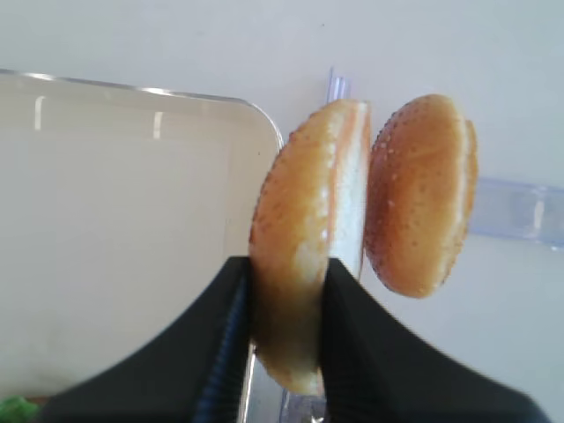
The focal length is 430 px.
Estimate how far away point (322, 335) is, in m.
0.107
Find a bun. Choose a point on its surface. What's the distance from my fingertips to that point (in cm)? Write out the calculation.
Where the fingertips would meet: at (283, 286), depth ≈ 12.2 cm
Bun: at (424, 162), depth ≈ 17.2 cm
Ahead = object depth − fingertip depth = 17.2 − 12.2 = 5.0 cm
Right of the fingertips ≈ 5.6 cm
Down from the fingertips ≈ -3.9 cm
Straight-line distance = √(ahead² + right² + down²) = √(5.0² + 5.6² + (-3.9)²) = 8.5 cm
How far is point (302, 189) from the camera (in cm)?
11.0
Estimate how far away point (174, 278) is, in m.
0.276
